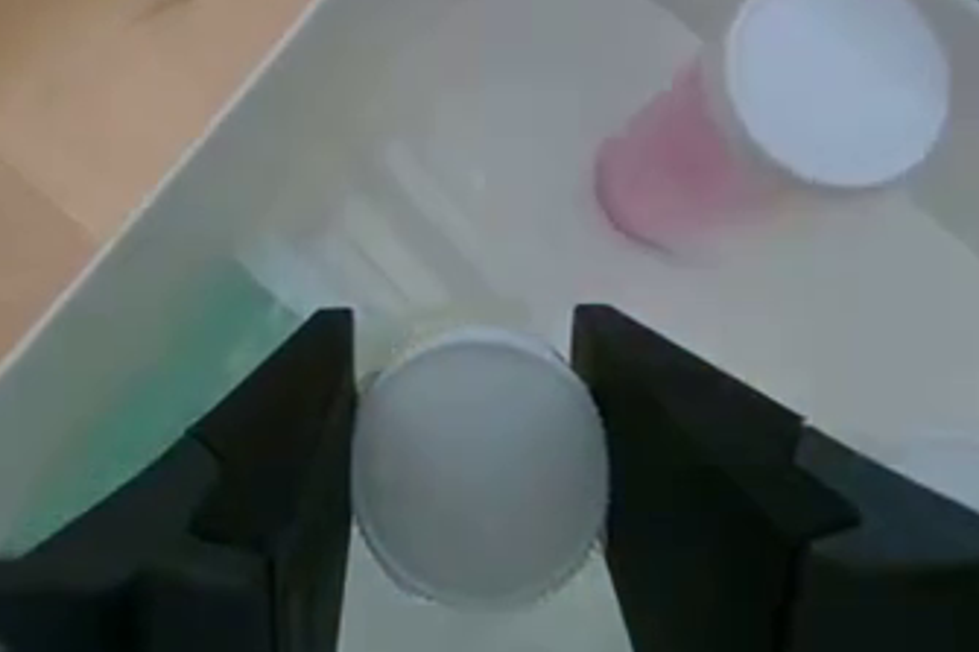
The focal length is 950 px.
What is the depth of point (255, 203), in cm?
15.6
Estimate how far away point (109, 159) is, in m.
0.171
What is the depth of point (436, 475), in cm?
9.0
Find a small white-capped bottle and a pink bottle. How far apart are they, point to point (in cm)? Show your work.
Small white-capped bottle: pixel (477, 466), depth ~ 9.1 cm
Pink bottle: pixel (772, 109), depth ~ 10.3 cm
Offset across the image ~ 4.9 cm
Depth offset = 10.3 - 9.1 = 1.2 cm
Straight-line distance = sqrt(offset across the image**2 + depth offset**2) = sqrt(4.9**2 + 1.2**2) = 5.0 cm
